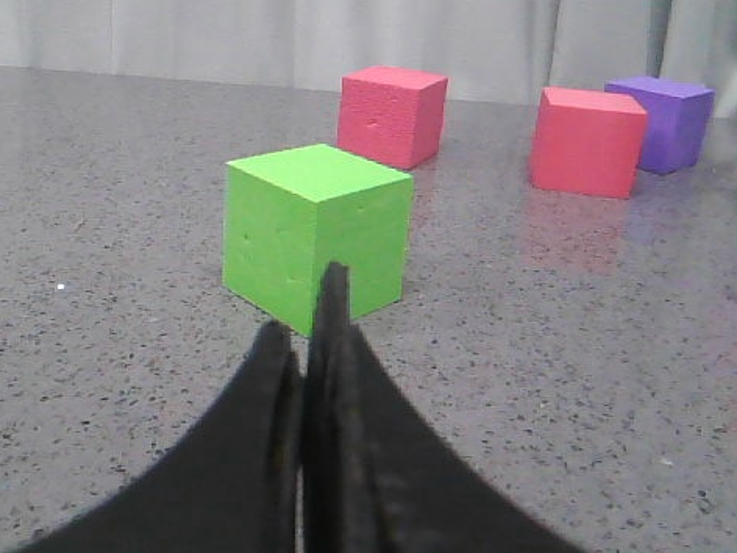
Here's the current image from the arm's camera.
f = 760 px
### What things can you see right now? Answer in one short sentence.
I see a green cube, two pinkish-red cubes and a purple cube on a speckled grey surface, with a pale curtain-like backdrop and my dark gripper in front.

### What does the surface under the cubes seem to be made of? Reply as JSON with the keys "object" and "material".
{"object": "surface under the cubes", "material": "speckled stone, such as granite, or something made to look like it"}

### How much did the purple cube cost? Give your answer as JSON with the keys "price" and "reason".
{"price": null, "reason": "I can't tell what it cost from the camera view"}

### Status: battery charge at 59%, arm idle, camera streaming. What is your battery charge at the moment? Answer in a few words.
It's at 59%.

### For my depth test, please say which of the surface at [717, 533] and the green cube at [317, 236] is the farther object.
the green cube at [317, 236]

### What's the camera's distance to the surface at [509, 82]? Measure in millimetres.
around 779 mm

